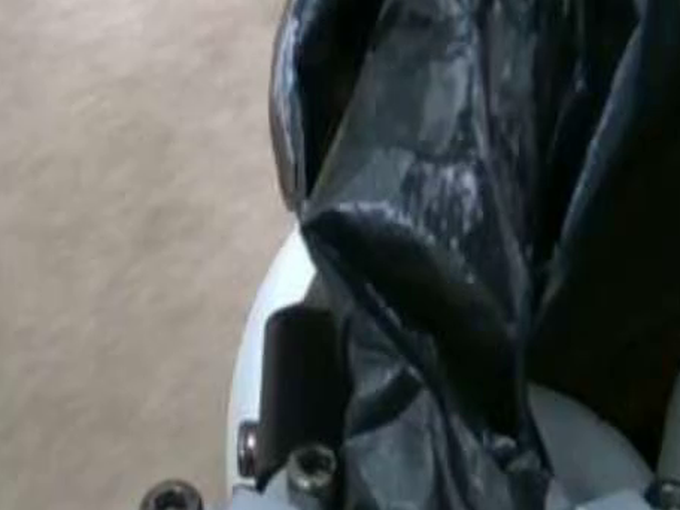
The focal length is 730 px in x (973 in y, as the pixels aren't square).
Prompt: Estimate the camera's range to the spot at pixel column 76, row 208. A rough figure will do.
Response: 0.47 metres

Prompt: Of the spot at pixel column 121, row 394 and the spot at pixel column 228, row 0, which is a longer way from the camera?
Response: the spot at pixel column 228, row 0

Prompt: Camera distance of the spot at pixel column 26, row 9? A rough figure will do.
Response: 0.55 metres

